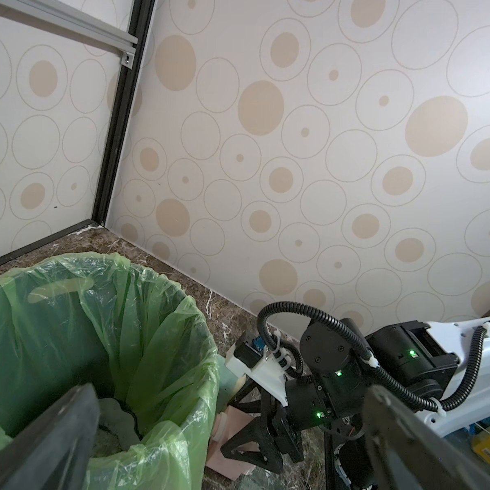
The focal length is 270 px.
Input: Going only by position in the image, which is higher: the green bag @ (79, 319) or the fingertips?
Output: the green bag @ (79, 319)
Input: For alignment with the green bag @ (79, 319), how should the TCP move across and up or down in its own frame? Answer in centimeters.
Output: 17 centimeters left, 12 centimeters down
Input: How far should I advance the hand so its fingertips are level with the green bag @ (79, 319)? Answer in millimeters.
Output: 179 millimeters
